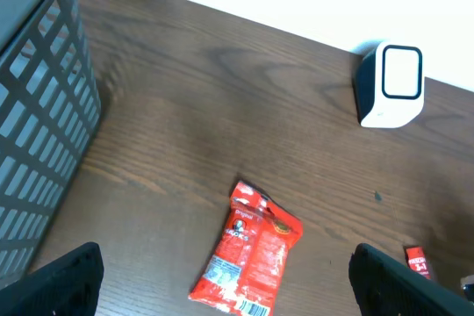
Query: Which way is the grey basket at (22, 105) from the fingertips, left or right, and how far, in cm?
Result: Maybe 14.8 cm to the left.
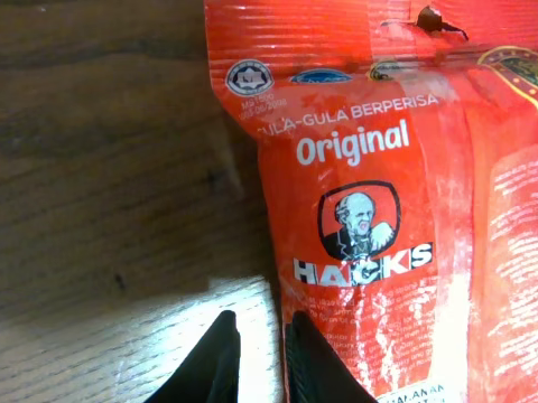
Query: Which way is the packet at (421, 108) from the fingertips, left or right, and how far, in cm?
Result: Maybe 3.5 cm to the right.
